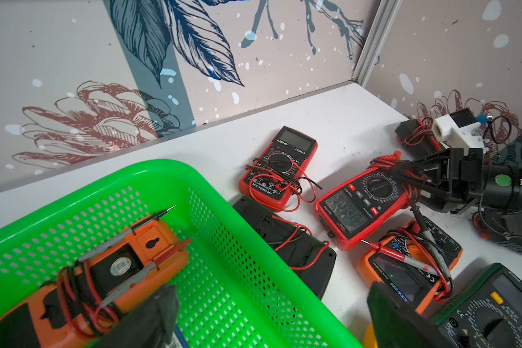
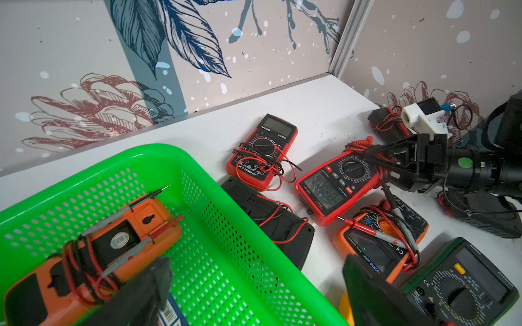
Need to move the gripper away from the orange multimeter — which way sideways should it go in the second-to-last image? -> left
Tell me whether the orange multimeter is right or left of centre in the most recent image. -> right
